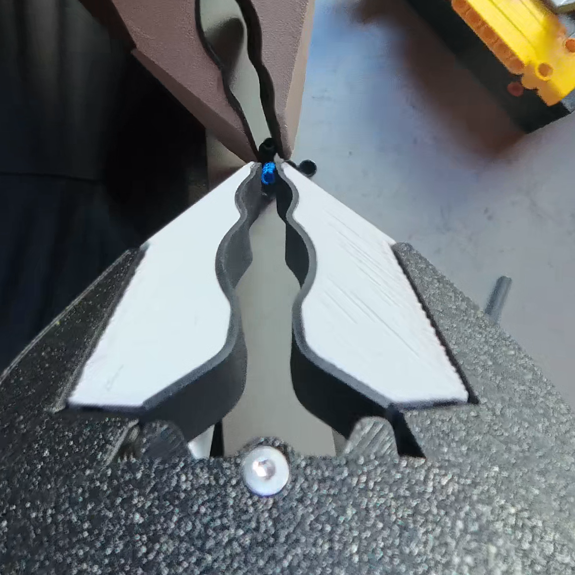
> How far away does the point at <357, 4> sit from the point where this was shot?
approx. 6.5 in
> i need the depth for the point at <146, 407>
approx. 2.6 in
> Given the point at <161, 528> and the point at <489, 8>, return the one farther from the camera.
the point at <489, 8>
